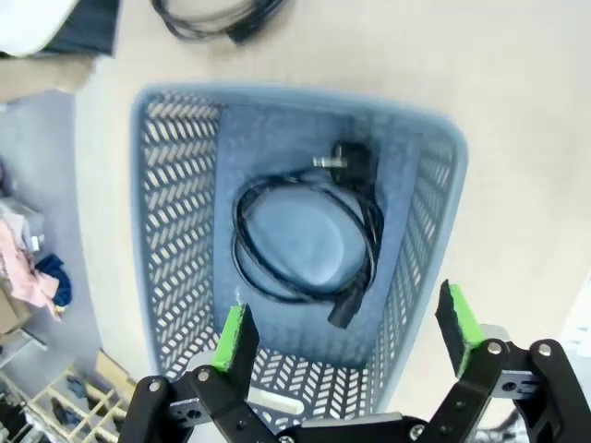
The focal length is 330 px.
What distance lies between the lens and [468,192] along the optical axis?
0.292 meters

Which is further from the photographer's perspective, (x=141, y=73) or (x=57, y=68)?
(x=57, y=68)

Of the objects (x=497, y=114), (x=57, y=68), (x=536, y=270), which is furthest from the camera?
(x=57, y=68)

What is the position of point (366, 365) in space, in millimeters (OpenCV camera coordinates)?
(84, 168, 379)

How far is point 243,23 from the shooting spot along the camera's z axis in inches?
10.47

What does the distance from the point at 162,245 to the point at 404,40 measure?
0.286 metres

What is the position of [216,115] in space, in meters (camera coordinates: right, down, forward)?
(-0.080, -0.111, 0.316)

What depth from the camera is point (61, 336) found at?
2214 millimetres

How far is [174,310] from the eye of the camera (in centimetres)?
31.9

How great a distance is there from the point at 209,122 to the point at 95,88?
1.527 m

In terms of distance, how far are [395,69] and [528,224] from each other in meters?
0.203

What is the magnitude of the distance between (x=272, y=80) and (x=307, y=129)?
6.0cm

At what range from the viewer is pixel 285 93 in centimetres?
18.3

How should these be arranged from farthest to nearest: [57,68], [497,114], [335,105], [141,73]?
1. [57,68]
2. [141,73]
3. [497,114]
4. [335,105]

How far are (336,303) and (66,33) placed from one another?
523 mm

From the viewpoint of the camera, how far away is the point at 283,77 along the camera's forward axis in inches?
11.82

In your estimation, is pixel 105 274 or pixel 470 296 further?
pixel 105 274

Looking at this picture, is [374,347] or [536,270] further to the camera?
[374,347]

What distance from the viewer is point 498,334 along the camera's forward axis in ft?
0.316

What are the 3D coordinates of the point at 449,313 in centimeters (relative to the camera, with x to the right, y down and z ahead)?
(6.0, 3.4, 12.1)

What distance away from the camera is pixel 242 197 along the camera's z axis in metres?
0.337

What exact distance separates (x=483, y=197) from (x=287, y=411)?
0.976ft

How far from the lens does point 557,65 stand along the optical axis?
224 mm
